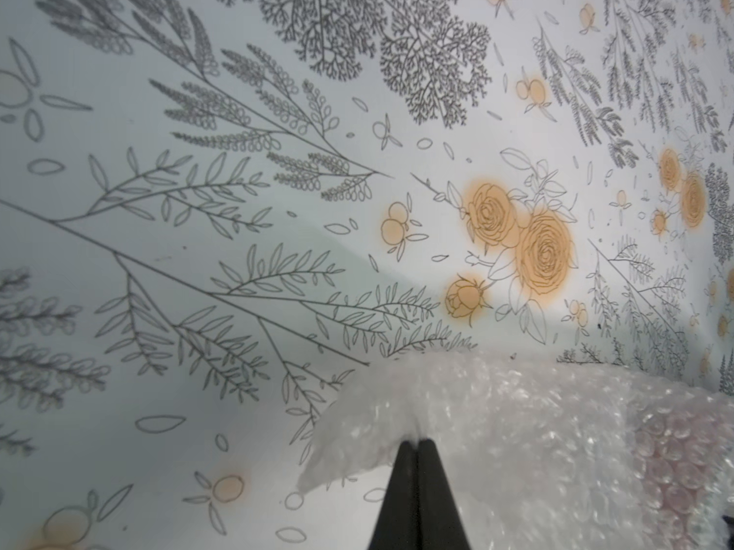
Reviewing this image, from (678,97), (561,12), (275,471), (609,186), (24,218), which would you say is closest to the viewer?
(24,218)

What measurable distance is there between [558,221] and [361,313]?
0.384ft

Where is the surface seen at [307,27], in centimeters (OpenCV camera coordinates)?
(-1.9, -7.9, 11.4)

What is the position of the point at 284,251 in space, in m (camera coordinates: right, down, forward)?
(-0.026, -0.008, 0.115)

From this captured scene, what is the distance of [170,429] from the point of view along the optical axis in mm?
107

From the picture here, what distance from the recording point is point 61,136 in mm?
95

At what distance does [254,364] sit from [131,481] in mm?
41

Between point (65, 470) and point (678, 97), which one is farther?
point (678, 97)

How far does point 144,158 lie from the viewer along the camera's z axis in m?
0.10

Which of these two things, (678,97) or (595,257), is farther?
(678,97)

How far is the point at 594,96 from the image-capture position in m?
0.17

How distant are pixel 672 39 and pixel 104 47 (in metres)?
0.32

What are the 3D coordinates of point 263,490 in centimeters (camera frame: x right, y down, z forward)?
(-3.3, 6.7, 11.7)

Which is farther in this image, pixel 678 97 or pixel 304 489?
pixel 678 97

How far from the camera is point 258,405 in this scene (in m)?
0.12

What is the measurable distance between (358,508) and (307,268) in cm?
8.8

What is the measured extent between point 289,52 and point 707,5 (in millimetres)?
329

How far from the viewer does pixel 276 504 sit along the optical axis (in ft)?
0.39

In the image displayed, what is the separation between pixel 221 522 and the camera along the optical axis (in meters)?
0.11

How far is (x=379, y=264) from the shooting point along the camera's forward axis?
128 millimetres

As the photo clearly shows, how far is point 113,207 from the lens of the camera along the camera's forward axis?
9.9 centimetres

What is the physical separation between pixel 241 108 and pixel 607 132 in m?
0.20

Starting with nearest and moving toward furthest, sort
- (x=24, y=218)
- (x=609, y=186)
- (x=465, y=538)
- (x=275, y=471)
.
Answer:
(x=465, y=538) < (x=24, y=218) < (x=275, y=471) < (x=609, y=186)
